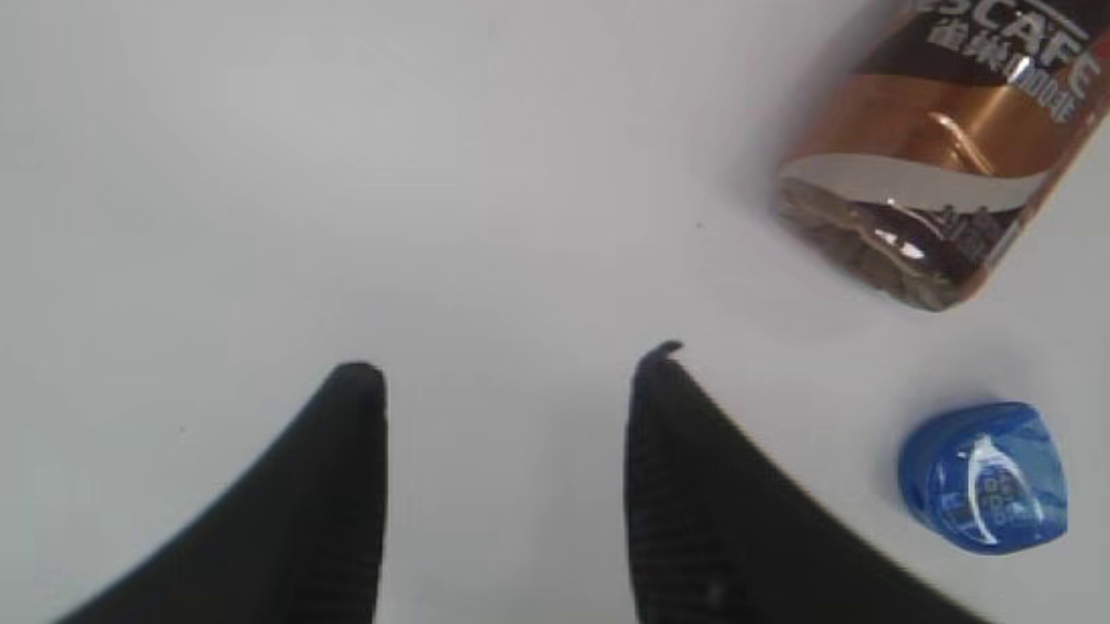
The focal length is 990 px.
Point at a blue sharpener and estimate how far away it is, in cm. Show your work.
Position in the image: (987, 479)
Edge pixels: (903, 499), (1062, 463)
Apparent size = sqrt((1062 - 903)**2 + (499 - 463)**2) = 163 px
Physical size ~ 4.3 cm
Depth = focal length * physical size / apparent size = 990 * 4.3 / 163 = 26.1 cm
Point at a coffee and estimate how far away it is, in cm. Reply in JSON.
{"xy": [975, 122], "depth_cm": 23.5}
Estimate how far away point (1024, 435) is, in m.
0.272
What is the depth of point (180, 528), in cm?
28.3
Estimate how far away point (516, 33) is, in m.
0.293
